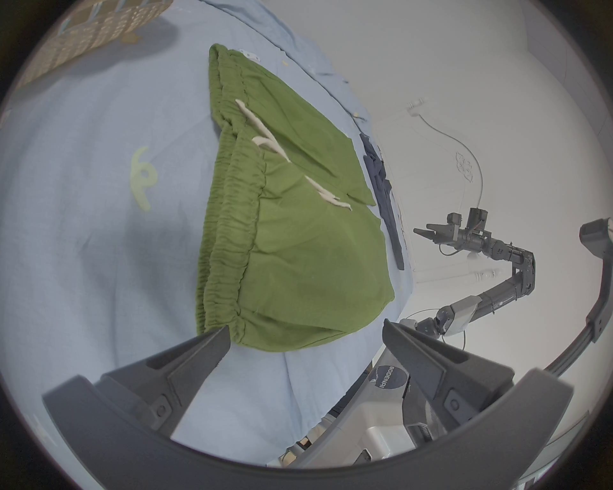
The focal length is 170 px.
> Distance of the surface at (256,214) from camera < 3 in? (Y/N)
N
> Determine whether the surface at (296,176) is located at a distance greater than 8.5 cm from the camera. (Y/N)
Y
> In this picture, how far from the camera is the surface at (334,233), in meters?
0.179 m
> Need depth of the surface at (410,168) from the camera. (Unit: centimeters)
100.5 cm
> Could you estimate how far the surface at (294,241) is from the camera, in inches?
5.6 in
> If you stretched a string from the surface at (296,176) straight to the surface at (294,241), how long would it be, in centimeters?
6.6 cm
